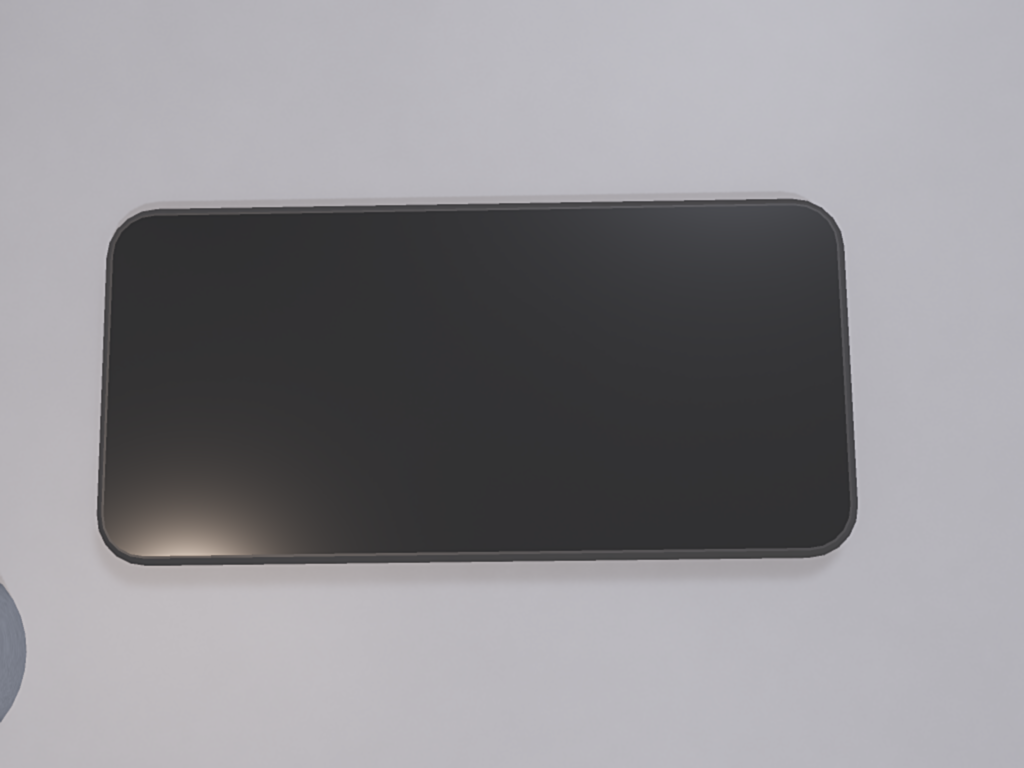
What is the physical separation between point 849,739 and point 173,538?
0.470 ft

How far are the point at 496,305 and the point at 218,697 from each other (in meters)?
0.10

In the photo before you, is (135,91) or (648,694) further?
(135,91)

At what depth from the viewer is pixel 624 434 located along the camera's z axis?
253 mm

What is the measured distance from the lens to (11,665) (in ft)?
0.82

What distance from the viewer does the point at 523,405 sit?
0.25m

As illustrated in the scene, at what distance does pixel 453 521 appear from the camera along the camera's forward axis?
0.823 ft

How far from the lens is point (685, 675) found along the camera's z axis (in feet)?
0.83

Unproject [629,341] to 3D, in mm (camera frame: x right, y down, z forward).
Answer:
(24, -9, 256)

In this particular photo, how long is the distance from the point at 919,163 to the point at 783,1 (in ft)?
0.15

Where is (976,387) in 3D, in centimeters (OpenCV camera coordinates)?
(9.8, 0.1, 26.1)

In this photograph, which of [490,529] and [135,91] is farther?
[135,91]

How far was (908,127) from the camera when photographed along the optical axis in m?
0.27

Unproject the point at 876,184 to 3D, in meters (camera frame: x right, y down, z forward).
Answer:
(0.079, -0.043, 0.268)

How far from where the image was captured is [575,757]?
252 mm

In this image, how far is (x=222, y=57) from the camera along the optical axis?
0.28 meters

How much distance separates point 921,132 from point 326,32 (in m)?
0.13

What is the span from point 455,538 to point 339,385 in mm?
40

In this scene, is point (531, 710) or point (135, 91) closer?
point (531, 710)

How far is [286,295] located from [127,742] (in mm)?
97

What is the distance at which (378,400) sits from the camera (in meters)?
0.26
